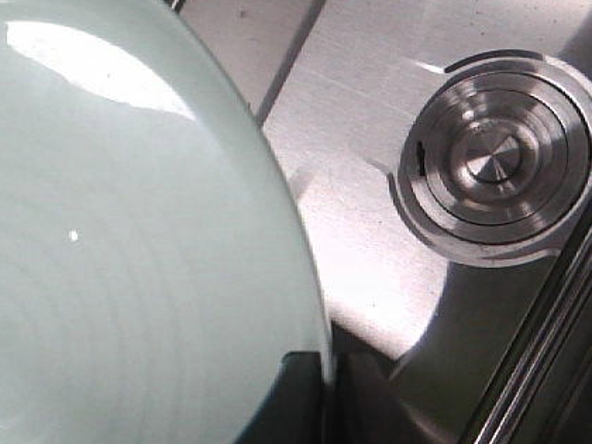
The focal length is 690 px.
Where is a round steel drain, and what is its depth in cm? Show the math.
Pixel: (499, 165)
Endpoints: (450, 258), (552, 59)
Size in pixels = √((552 − 450)² + (258 − 59)²) = 224 px
True size ≈ 13.2 cm
Distance from the camera = focal length × true size / size in pixels = 690 × 13.2 / 224 = 40.7 cm
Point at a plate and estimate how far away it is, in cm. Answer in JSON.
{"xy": [99, 282], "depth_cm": 14.9}
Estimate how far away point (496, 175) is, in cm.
41.4
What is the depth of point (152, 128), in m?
0.143
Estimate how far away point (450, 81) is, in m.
0.435
